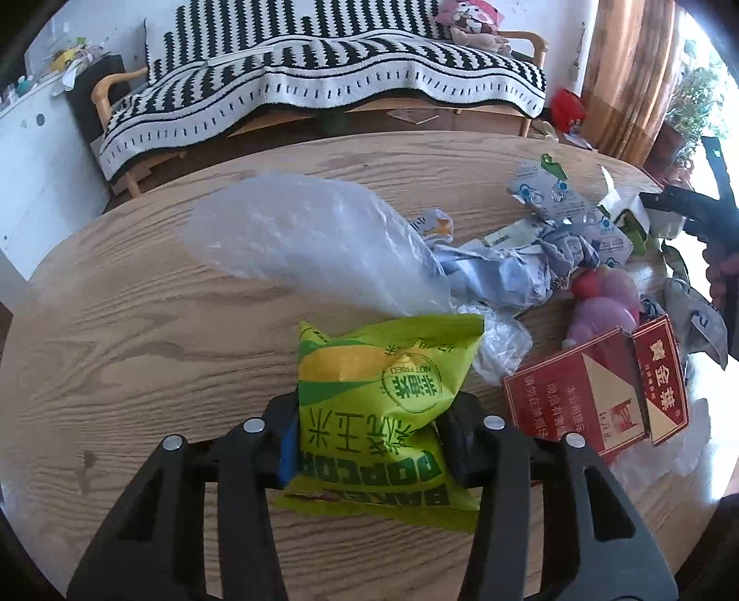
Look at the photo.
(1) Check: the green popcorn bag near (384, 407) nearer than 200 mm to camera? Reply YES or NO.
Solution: YES
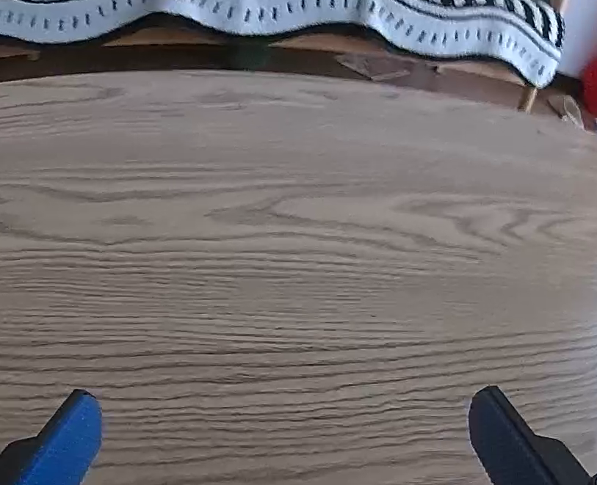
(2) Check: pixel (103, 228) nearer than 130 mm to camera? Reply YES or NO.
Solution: NO
